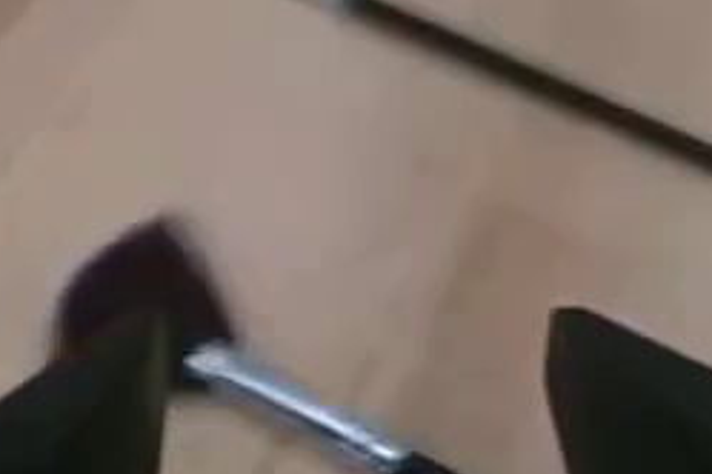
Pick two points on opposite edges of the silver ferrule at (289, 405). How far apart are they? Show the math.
Actual size ≈ 4.3 cm
Endpoints: (192, 352), (398, 464)
Size in the image = sqrt((398 - 192)^2 + (464 - 352)^2) = 234 px
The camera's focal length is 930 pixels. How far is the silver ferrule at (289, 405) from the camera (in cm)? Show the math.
Depth = focal length * actual size / size in the image = 930 * 4.3 / 234 = 17.1 cm
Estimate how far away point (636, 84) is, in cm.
21.5
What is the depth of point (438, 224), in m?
0.192
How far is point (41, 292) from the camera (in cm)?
17.6
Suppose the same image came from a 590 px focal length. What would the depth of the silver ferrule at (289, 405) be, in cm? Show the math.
Depth = focal length * actual size / size in the image = 590 * 4.3 / 234 = 10.8 cm
